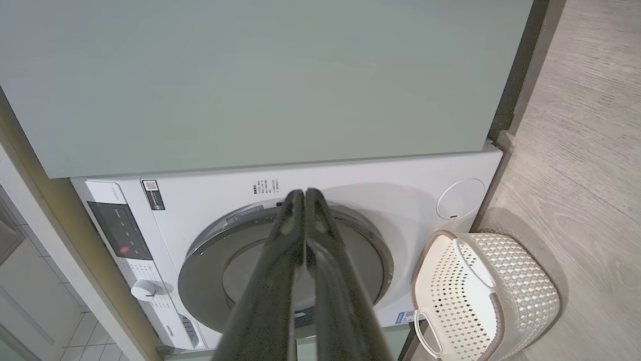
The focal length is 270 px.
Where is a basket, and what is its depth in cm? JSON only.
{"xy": [516, 293], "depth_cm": 43.9}
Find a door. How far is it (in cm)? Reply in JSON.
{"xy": [207, 264], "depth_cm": 55.6}
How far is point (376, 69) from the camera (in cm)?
42.3
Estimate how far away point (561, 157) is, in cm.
45.7
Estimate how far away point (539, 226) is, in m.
0.50
